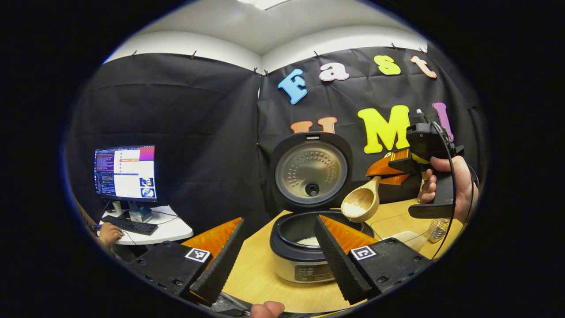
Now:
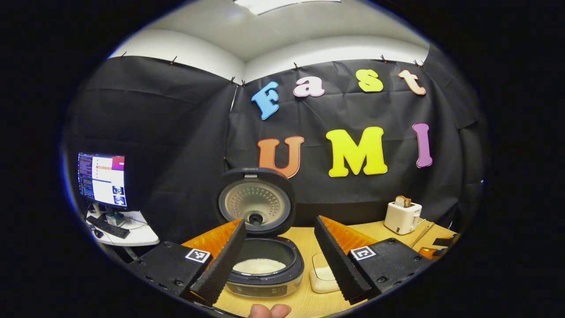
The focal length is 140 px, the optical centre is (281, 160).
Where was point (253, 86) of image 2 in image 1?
[277, 75]
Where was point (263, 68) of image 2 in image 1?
[281, 59]
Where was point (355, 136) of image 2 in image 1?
[384, 114]
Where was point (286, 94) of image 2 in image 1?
[312, 80]
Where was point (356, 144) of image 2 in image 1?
[387, 121]
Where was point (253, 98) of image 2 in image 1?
[279, 85]
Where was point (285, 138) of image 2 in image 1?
[318, 120]
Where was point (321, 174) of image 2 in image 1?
[357, 151]
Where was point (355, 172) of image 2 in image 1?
[389, 148]
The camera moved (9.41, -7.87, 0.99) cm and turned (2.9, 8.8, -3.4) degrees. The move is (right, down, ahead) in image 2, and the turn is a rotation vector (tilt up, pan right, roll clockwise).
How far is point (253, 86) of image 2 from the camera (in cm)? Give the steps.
Same point in image 1: (277, 75)
Lens distortion: too large to triangulate
Estimated depth ≈ 103.2 cm
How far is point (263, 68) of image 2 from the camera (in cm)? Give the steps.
Same point in image 1: (281, 59)
Lens distortion: too large to triangulate
Estimated depth ≈ 138.1 cm
